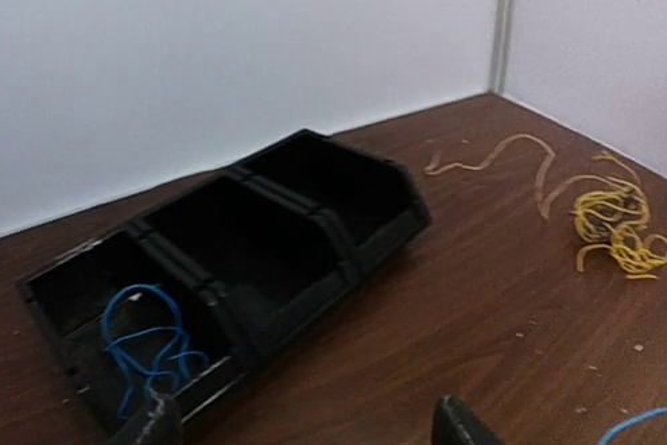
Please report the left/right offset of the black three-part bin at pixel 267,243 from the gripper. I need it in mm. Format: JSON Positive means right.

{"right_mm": -39}

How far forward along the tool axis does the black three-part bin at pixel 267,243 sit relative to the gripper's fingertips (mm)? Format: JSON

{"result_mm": 327}

